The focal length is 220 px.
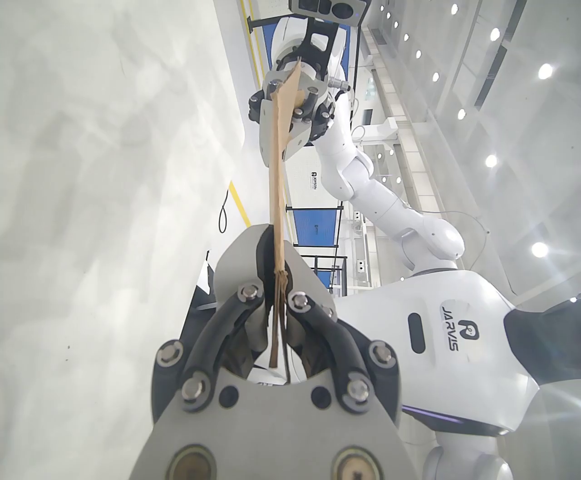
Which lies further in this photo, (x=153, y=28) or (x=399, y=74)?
(x=399, y=74)

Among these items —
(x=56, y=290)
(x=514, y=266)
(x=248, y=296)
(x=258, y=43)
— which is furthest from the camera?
(x=514, y=266)

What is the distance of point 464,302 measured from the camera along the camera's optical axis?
368mm

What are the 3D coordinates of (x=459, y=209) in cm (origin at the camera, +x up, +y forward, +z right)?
(66.7, 408.8, 353.7)

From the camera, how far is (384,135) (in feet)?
17.133

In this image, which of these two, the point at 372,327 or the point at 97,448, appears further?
the point at 372,327

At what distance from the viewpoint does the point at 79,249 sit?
195 millimetres

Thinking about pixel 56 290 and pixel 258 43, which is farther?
pixel 258 43

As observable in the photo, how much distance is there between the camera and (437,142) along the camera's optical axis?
444.0cm

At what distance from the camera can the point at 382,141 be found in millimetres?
5466

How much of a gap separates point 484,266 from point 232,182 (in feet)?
14.905

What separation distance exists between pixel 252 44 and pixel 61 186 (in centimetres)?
309.1

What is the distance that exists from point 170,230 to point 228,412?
322mm

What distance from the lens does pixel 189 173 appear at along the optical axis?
1.230ft

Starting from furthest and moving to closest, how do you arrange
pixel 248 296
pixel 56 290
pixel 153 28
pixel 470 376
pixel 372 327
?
pixel 372 327
pixel 470 376
pixel 153 28
pixel 56 290
pixel 248 296

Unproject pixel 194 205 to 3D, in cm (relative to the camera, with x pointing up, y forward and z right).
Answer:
(7.1, 39.5, -15.2)

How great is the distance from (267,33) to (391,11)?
5.606m

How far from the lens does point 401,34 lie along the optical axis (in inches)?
203.60

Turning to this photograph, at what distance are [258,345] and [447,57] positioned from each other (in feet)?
20.841

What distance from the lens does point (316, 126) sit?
22.1 cm

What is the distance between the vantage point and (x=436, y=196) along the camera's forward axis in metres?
4.519

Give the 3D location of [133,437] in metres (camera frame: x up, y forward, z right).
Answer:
(-0.245, 0.253, -0.182)

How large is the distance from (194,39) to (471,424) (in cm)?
79.5
